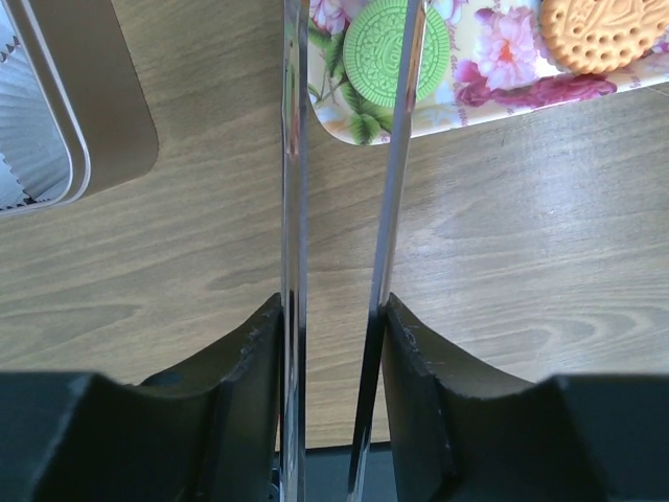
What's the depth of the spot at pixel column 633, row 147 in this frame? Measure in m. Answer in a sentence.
The z-distance from the camera to the spot at pixel column 633, row 147 is 0.19 meters.
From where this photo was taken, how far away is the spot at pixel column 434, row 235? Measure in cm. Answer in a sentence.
Looking through the camera, the spot at pixel column 434, row 235 is about 21 centimeters away.
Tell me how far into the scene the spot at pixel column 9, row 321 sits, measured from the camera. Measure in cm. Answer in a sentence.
The distance from the camera to the spot at pixel column 9, row 321 is 27 centimeters.
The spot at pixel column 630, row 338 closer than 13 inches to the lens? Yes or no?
yes
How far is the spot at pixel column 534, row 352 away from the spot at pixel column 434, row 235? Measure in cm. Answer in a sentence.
The direct distance between the spot at pixel column 534, row 352 and the spot at pixel column 434, row 235 works out to 9 centimeters.
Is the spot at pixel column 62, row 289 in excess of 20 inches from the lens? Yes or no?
no
